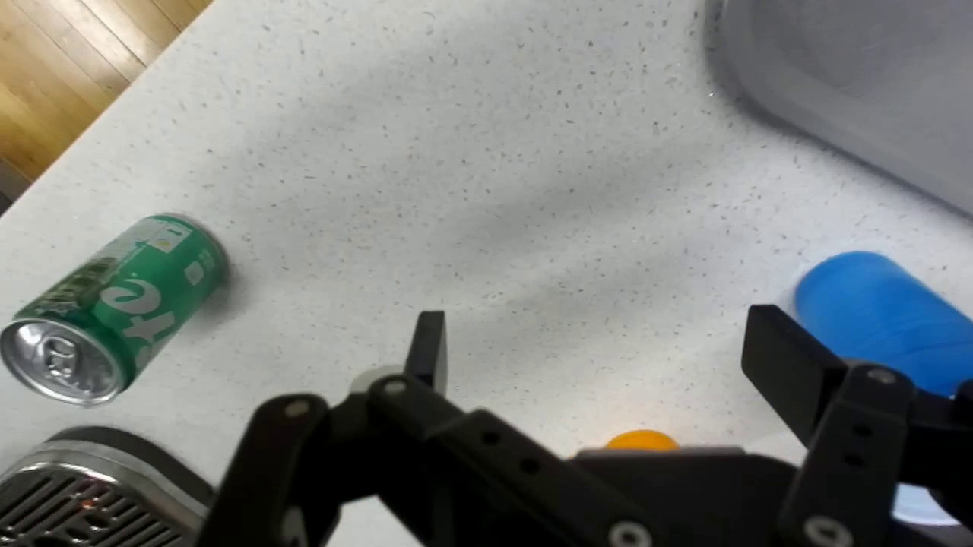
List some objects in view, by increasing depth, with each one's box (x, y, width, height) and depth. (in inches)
- green soda can: [0, 214, 227, 192], 9.7 in
- gray plastic tray: [722, 0, 251, 213], 10.2 in
- blue plastic cup: [795, 251, 178, 274], 10.9 in
- orange round object: [605, 430, 74, 21], 15.7 in
- black metal drip tray: [0, 428, 213, 119], 16.3 in

